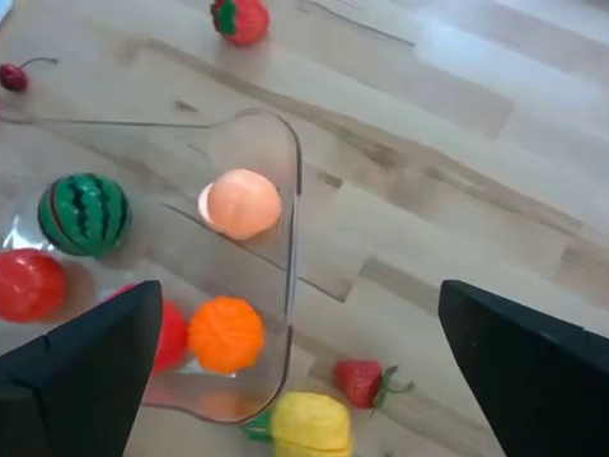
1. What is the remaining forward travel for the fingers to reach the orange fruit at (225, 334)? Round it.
It's 0.14 meters.
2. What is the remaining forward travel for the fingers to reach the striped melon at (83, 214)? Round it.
It's 0.17 meters.
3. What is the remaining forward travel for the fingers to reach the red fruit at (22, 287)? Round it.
It's 0.16 meters.
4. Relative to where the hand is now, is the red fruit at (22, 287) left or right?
Left, as far as I can tell.
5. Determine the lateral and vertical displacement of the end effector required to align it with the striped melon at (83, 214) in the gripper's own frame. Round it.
Move 0.14 meters left and 0.03 meters down.
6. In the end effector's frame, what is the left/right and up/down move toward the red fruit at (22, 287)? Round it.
It's 0.19 meters left and 0.08 meters down in the gripper's frame.
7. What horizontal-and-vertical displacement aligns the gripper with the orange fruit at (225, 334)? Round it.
Adjust 0.04 meters left and 0.11 meters down.
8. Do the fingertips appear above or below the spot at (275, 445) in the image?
In the image, the fingertips are above the spot at (275, 445).
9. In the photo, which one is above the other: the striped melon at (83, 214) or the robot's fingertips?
The striped melon at (83, 214) appears above the robot's fingertips in the photo.
